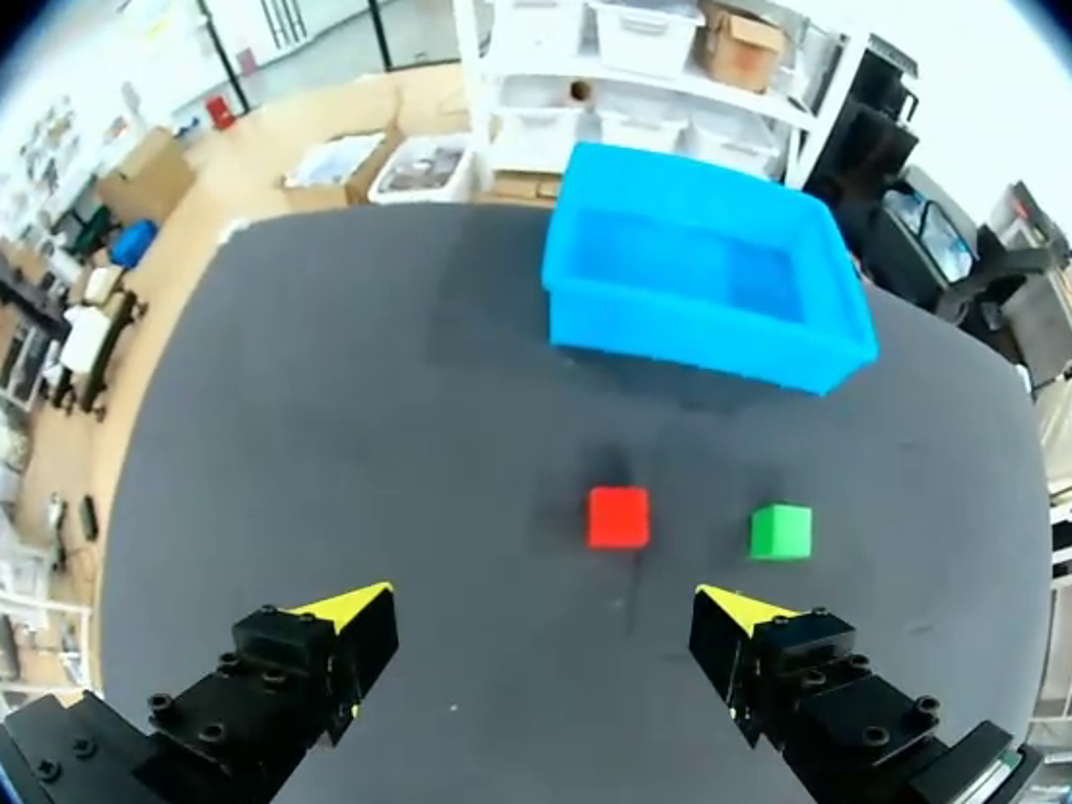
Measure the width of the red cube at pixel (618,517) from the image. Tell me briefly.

Looks like 3.4 cm.

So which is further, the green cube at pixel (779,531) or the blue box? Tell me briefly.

the blue box

